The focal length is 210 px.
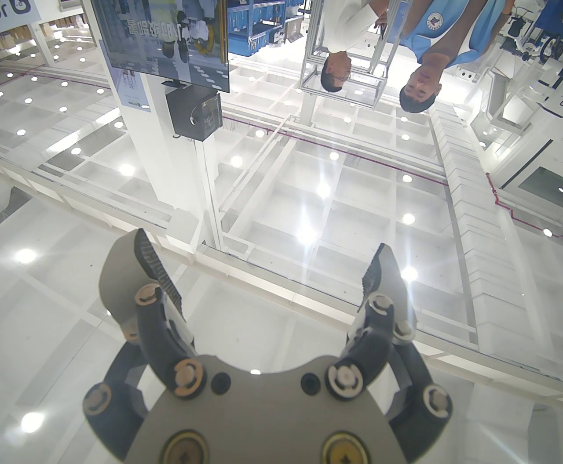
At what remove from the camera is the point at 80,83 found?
5.388m

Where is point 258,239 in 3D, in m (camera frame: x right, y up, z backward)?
(-0.206, -0.089, -3.710)

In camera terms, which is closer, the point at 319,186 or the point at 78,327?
the point at 78,327

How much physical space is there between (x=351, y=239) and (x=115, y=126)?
6.056 meters

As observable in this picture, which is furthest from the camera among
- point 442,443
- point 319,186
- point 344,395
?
point 319,186

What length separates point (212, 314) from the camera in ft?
10.450

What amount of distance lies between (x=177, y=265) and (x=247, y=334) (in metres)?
1.559

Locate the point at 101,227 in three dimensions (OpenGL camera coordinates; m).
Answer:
(-3.056, 0.115, -3.695)

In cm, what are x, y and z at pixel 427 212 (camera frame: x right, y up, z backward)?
(319.5, 44.2, -416.8)

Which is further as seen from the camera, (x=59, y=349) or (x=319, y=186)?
(x=319, y=186)

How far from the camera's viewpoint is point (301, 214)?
3964 millimetres

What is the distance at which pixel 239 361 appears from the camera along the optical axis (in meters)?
2.770

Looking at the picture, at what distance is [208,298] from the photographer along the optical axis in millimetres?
3331

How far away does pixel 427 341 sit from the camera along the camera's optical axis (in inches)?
91.32

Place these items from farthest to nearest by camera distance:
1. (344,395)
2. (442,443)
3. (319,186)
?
(319,186) → (442,443) → (344,395)

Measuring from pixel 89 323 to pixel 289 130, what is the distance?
17.091 feet

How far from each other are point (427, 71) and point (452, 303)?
326.6cm

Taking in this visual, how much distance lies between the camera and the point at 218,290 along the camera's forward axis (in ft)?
11.204

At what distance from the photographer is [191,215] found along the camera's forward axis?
8.798 feet

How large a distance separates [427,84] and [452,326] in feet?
9.554

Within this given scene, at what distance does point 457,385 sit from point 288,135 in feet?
17.700

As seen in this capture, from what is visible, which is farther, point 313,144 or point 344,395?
point 313,144

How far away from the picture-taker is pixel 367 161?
4707 millimetres
